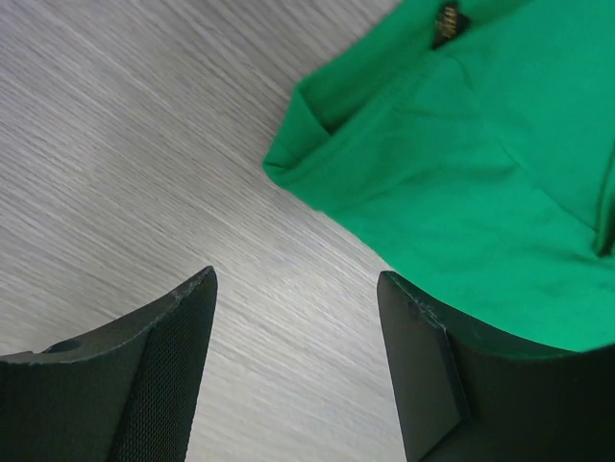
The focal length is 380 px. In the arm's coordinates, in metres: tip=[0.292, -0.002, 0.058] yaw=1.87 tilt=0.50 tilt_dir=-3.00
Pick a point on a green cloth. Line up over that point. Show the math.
Green cloth: at (462, 156)
Spot straight below the gripper: (292, 234)
Offset right in the picture ≈ 0.081 m
Offset up in the picture ≈ 0.040 m
Picture right, in the arm's axes = (cos(yaw), sin(yaw)) = (cos(1.87), sin(1.87)) = (-0.295, 0.956)
Picture up, in the arm's axes = (-sin(yaw), cos(yaw)) = (-0.956, -0.295)
Move = offset right · picture right + offset up · picture up = 0.081 · (-0.295, 0.956) + 0.040 · (-0.956, -0.295) = (-0.062, 0.066) m
New position = tip + move = (0.292, -0.002) + (-0.062, 0.066) = (0.230, 0.064) m
Length of the move = √((-0.062)² + 0.066²) = 0.091 m
Lined up already (within 0.02 m)? 0.091 ≥ 0.02, so no
